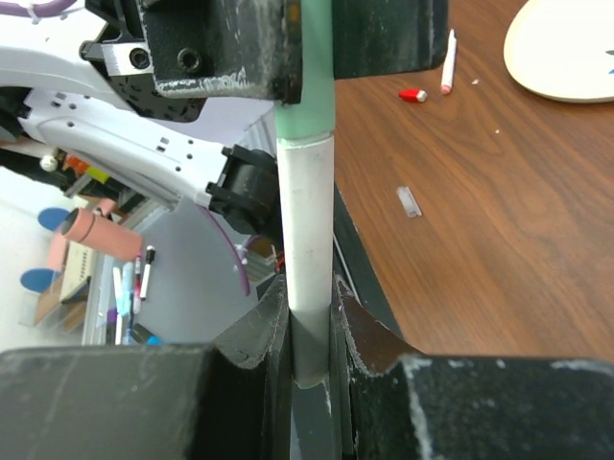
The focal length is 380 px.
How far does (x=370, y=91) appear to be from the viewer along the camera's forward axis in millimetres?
569

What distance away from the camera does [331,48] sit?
0.073 meters

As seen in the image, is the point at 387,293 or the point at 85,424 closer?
the point at 85,424

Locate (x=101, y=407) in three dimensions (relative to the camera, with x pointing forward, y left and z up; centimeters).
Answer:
(3.1, 1.8, -1.4)

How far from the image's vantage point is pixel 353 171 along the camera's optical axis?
520 millimetres

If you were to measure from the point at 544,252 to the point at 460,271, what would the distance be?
0.244 feet

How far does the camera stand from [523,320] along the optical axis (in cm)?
32.1

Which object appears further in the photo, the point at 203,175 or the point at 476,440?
the point at 203,175

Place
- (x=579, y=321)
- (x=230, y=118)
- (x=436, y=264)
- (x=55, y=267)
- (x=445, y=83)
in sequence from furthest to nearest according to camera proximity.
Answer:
1. (x=55, y=267)
2. (x=230, y=118)
3. (x=445, y=83)
4. (x=436, y=264)
5. (x=579, y=321)

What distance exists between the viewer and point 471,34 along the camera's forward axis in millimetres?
496

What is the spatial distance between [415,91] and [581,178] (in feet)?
0.771

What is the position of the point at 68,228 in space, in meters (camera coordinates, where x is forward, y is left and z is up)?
(0.691, 0.456, 0.014)

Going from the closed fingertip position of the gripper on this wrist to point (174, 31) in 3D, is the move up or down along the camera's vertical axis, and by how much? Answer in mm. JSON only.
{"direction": "up", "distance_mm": 70}

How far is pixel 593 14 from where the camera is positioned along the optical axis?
39.3cm

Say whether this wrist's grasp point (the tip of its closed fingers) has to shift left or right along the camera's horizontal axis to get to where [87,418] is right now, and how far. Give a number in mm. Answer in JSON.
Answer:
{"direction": "left", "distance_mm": 17}

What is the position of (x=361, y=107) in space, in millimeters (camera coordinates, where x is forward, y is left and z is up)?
(568, -70, 194)

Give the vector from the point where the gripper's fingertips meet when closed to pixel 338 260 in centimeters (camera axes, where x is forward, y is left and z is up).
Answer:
(32.3, -3.1, -1.2)

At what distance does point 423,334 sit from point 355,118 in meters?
0.340

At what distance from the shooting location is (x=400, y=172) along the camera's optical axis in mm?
469

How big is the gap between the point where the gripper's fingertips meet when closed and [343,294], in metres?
0.036

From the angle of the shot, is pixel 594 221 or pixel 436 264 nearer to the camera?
pixel 594 221

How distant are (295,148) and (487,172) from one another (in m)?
0.373

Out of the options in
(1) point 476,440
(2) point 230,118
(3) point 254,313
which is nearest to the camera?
(1) point 476,440

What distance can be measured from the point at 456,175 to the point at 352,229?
0.452 ft

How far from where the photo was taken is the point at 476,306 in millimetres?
350

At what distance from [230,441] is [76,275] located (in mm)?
2234

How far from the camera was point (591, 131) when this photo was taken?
1.159ft
